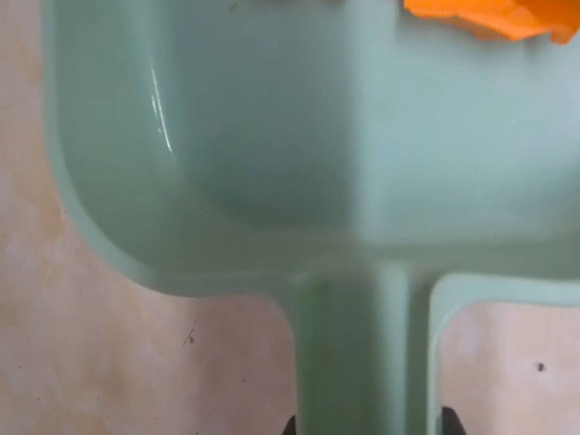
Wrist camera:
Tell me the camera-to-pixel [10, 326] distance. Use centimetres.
17.7 cm
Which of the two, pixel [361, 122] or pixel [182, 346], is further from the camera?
pixel [182, 346]
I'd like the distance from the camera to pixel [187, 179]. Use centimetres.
12.0 cm
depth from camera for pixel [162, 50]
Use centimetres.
11.7 cm
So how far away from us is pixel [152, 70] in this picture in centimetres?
11.8 cm
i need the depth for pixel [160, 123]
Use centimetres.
12.0 cm
